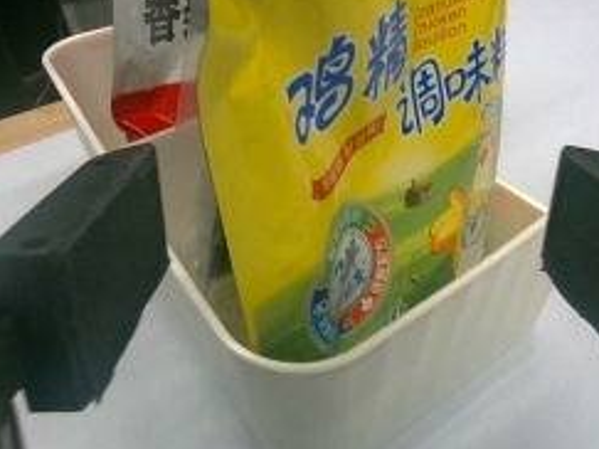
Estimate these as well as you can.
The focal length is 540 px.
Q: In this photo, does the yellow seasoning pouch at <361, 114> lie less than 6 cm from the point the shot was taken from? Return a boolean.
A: false
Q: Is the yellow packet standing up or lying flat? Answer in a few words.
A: Standing upright
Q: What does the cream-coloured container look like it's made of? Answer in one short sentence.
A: It looks like it's made of plastic.
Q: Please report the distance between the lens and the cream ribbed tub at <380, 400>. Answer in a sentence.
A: The estimated depth of the cream ribbed tub at <380, 400> from the camera is 16.3 cm.
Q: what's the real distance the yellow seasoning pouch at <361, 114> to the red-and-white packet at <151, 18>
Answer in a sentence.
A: The real-world distance between the yellow seasoning pouch at <361, 114> and the red-and-white packet at <151, 18> is approximately 14.2 cm.
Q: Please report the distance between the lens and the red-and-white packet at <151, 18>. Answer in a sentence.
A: The red-and-white packet at <151, 18> sits 24.0 cm from the camera.
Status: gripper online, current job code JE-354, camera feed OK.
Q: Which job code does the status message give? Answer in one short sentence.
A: The current job code is JE-354.
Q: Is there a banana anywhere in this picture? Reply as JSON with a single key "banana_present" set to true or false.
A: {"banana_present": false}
